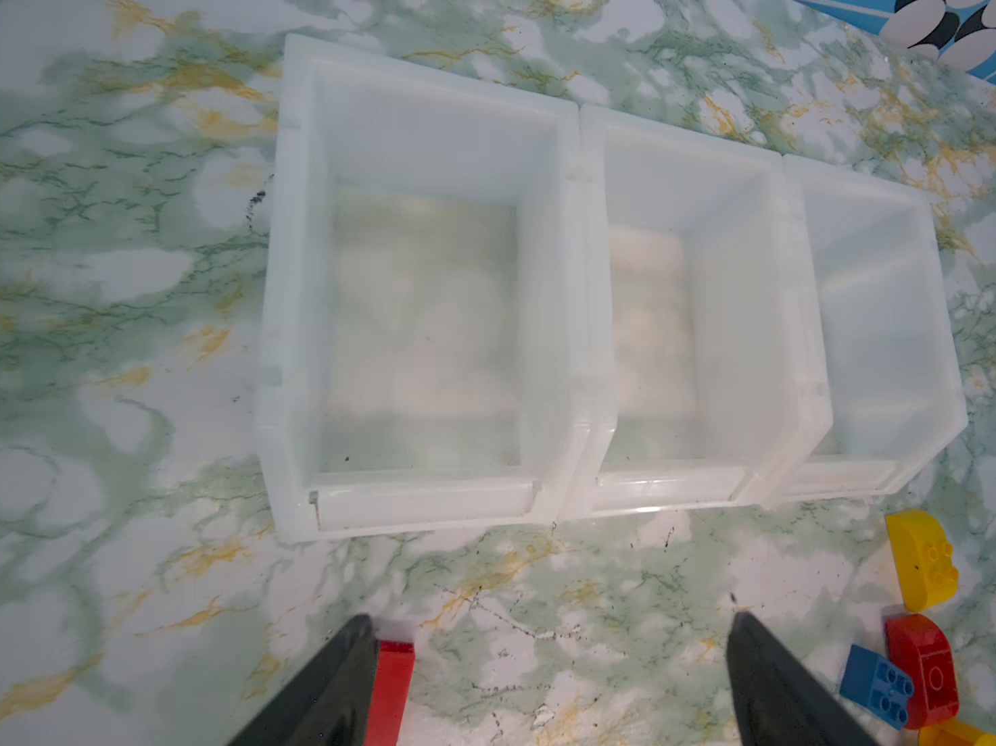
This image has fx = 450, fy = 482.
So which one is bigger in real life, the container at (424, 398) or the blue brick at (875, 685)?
the container
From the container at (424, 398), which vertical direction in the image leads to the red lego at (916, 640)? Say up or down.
down
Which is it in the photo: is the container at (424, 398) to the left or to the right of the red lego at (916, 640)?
left
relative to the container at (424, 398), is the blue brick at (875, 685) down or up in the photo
down
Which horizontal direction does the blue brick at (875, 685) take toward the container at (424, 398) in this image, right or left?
left
